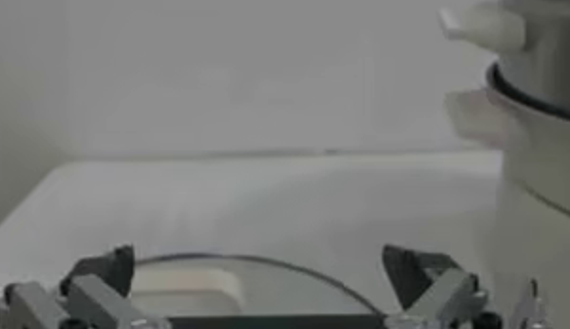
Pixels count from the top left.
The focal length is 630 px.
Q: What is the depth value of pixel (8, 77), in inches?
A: 28.3 in
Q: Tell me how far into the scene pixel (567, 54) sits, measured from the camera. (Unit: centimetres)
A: 33.8 cm
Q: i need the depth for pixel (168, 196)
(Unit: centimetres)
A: 63.8 cm
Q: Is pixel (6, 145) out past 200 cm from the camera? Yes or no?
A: No
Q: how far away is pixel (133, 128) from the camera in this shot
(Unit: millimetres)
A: 740 mm
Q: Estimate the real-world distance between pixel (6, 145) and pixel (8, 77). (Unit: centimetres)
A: 8.8 cm
